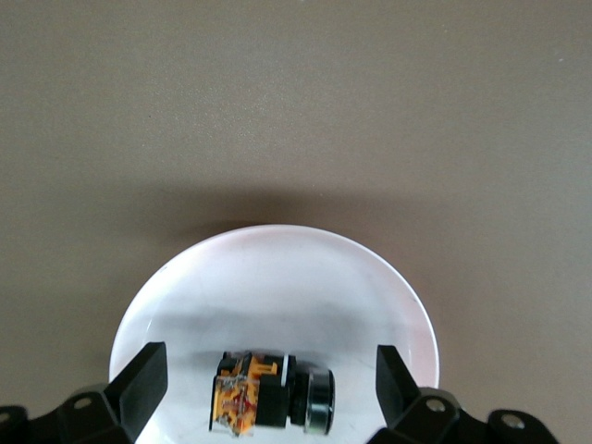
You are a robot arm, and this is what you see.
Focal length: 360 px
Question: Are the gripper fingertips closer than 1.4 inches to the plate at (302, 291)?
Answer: no

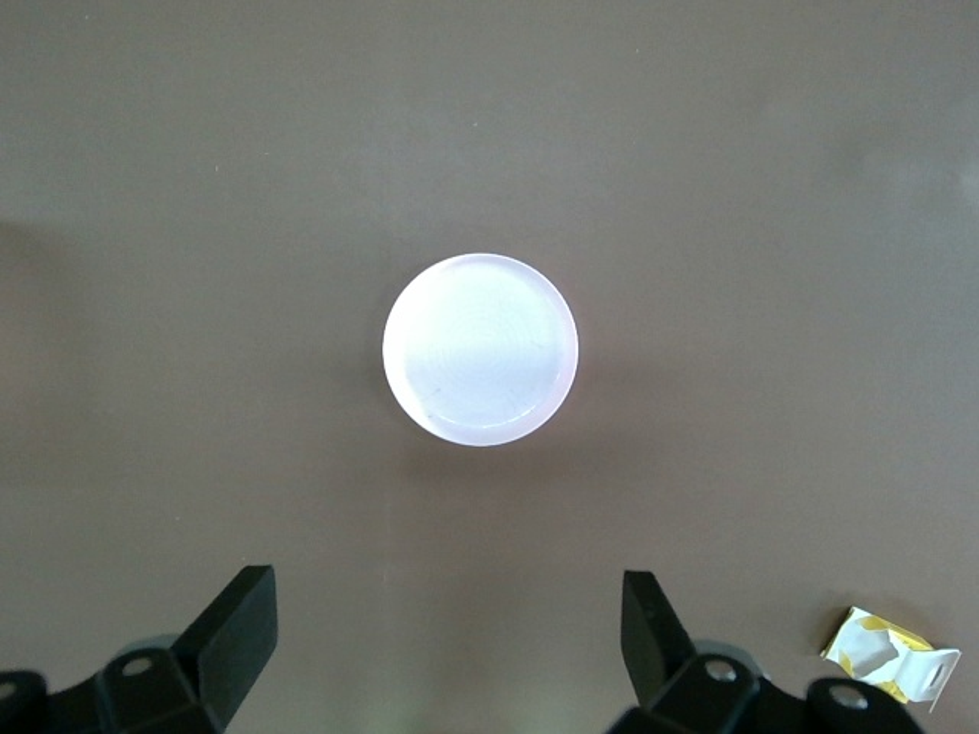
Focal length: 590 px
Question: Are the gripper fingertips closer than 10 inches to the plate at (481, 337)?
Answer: no

